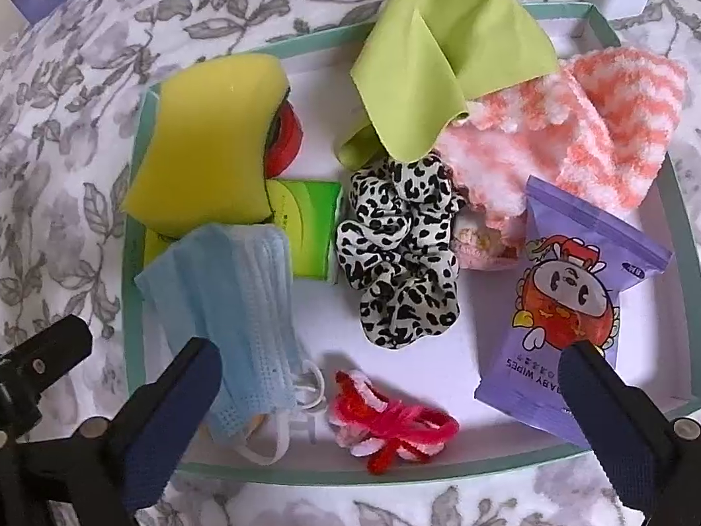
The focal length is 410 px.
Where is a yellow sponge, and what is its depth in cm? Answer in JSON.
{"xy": [211, 143], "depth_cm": 17.7}
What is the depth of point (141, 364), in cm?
19.0
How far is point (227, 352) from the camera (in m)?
0.157
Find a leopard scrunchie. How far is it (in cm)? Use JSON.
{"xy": [399, 249], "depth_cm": 18.7}
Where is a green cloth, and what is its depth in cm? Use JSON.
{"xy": [439, 54], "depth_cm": 17.8}
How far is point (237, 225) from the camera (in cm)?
16.3
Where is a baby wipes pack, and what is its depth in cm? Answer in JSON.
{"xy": [565, 299], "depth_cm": 13.8}
